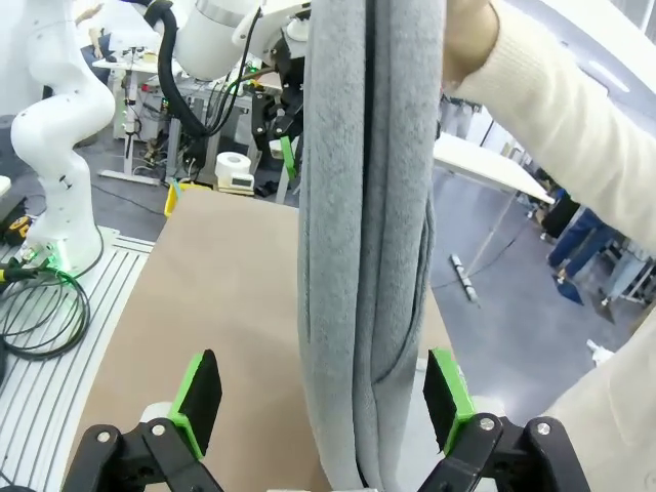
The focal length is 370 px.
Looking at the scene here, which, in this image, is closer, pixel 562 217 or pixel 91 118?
pixel 91 118

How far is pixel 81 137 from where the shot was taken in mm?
597

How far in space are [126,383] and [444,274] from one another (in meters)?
2.355

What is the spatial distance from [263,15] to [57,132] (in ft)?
1.578

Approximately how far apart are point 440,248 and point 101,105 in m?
2.579

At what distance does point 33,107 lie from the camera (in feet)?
1.527

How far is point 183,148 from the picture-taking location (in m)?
2.317

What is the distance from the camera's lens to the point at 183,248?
68.5cm

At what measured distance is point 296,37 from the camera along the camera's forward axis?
305 millimetres

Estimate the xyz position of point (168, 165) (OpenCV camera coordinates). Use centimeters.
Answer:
(-107.6, -61.7, 231.4)

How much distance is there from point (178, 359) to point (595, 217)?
3397mm

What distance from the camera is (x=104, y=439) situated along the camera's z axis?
0.263 feet

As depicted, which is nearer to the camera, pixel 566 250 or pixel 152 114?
pixel 152 114

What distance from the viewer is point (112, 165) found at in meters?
2.441

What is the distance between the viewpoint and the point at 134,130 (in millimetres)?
2224

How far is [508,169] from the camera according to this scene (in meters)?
2.053

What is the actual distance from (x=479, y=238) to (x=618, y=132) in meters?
3.124

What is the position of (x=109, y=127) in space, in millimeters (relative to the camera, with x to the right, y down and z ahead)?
(-2026, -1197, 2895)

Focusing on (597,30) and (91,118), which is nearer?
(91,118)

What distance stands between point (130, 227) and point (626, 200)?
2.266m

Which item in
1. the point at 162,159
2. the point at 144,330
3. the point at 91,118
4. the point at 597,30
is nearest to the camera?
the point at 144,330

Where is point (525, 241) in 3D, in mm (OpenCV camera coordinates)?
(2015, -157, 3437)

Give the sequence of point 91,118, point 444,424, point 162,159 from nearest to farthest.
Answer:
point 444,424
point 91,118
point 162,159
